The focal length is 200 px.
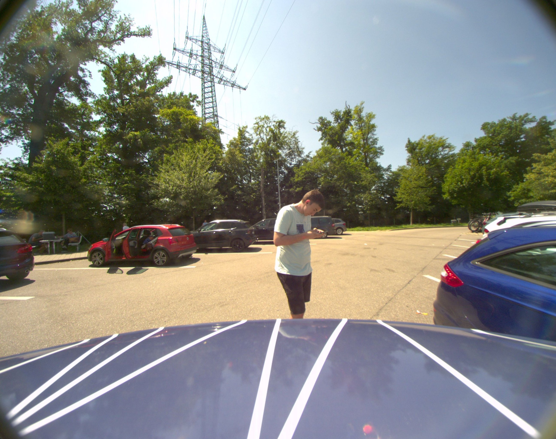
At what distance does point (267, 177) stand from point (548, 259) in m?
28.8

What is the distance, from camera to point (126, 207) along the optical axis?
18.9 metres

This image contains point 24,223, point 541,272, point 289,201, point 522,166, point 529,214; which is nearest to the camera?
point 541,272

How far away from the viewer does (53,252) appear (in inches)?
388

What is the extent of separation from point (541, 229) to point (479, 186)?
29.2 metres

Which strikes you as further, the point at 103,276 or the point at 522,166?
the point at 522,166

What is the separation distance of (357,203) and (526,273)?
2923 centimetres

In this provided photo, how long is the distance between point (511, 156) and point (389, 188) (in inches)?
1503

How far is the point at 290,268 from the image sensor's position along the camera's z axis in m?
1.99

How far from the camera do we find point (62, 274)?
266 inches

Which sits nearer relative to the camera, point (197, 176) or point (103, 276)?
point (103, 276)

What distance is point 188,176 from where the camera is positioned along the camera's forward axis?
649 inches

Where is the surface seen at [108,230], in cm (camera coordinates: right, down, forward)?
(-1605, 82, 1838)

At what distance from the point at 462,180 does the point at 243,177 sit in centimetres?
2868

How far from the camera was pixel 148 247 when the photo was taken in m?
7.11

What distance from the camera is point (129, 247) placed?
21.5ft

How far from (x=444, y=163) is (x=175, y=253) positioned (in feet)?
163

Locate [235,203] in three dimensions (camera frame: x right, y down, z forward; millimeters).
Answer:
(-5035, -2139, 22580)

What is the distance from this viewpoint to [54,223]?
16322mm

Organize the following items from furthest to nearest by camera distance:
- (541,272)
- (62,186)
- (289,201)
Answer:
(289,201)
(62,186)
(541,272)

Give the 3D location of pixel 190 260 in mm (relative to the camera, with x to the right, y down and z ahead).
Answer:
(-3851, 1682, 8445)

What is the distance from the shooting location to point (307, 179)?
99.6ft

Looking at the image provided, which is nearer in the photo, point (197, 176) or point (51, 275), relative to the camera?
point (51, 275)
